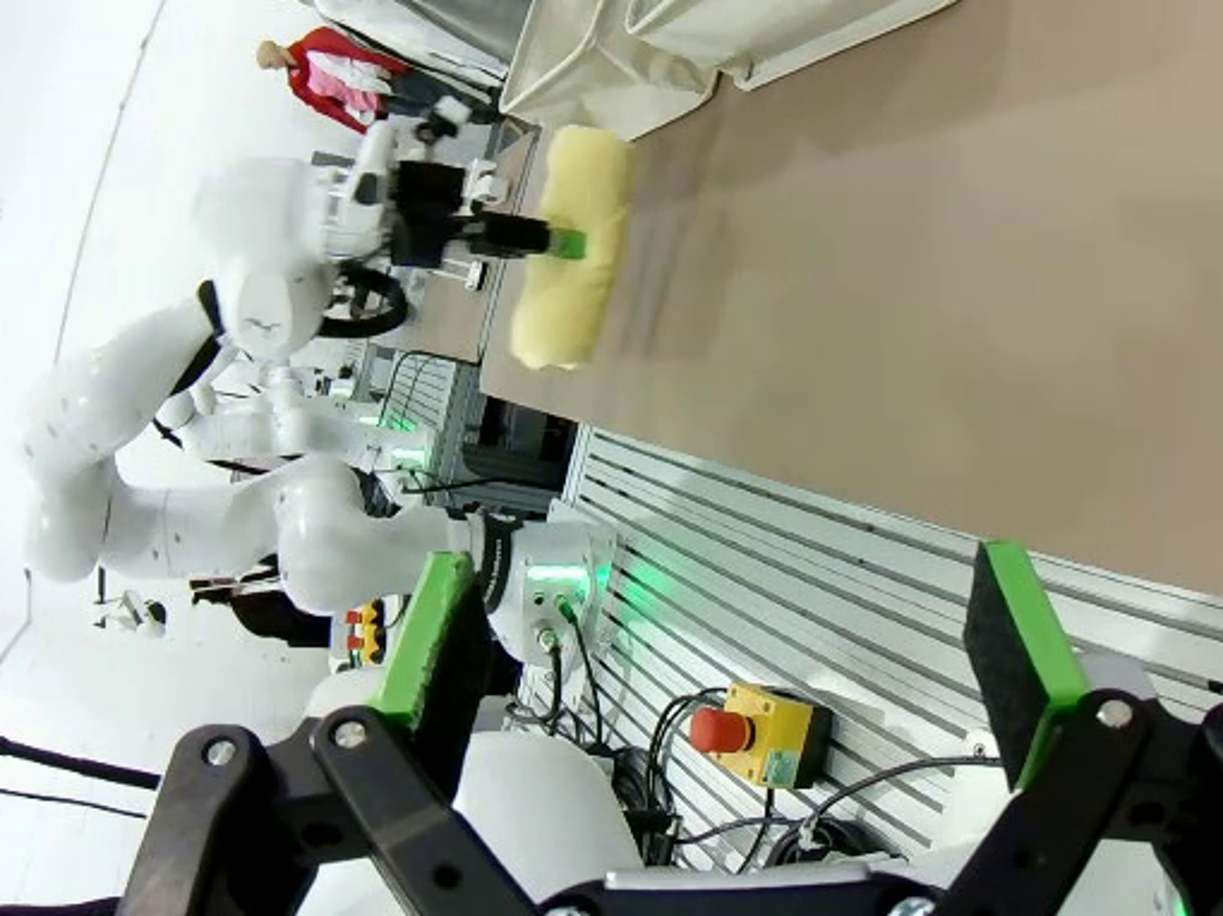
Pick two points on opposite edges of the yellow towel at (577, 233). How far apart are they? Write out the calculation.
Physical size ≈ 21.9 cm
Opposite edges: (547, 366), (601, 130)
Size in the image = √((601 - 547)² + (366 - 130)²) = 242 px
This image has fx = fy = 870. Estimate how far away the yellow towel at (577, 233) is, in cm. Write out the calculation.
Depth = focal length × physical size / size in the image = 870 × 21.9 / 242 = 78.7 cm
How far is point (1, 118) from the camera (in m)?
3.37
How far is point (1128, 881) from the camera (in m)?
0.38
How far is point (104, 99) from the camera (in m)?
3.69
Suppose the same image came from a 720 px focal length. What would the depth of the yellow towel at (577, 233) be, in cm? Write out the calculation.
Depth = focal length × physical size / size in the image = 720 × 21.9 / 242 = 65.2 cm
